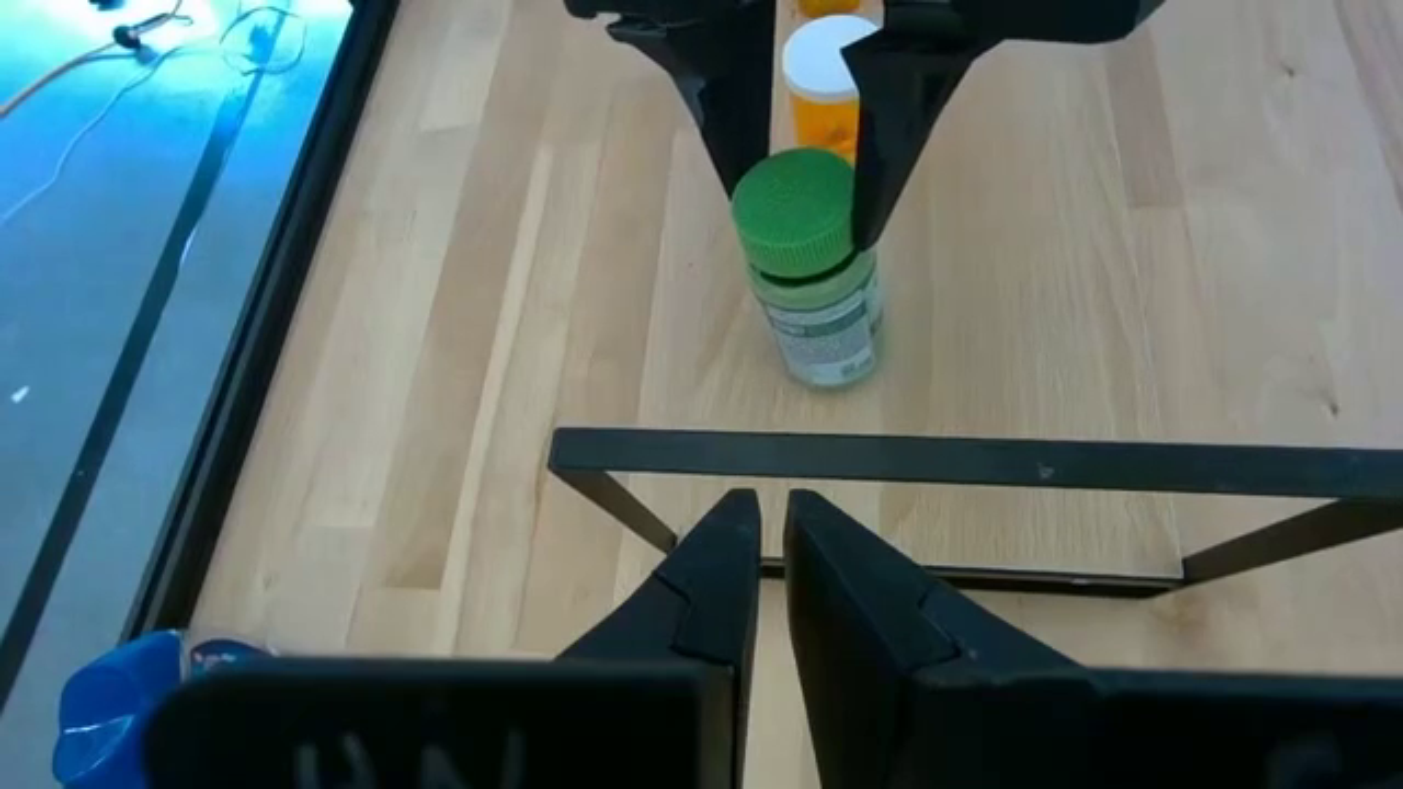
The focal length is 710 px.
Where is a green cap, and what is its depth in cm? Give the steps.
Pixel: (792, 200)
Opposite edges: (793, 150), (793, 277)
Span in the image = 277 - 150 = 127 px
Actual span ≈ 4.4 cm
Distance from the camera = focal length × actual span / span in the image = 710 × 4.4 / 127 = 24.6 cm
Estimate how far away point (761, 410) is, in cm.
32.3
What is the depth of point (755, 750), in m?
0.310
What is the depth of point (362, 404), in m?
0.419
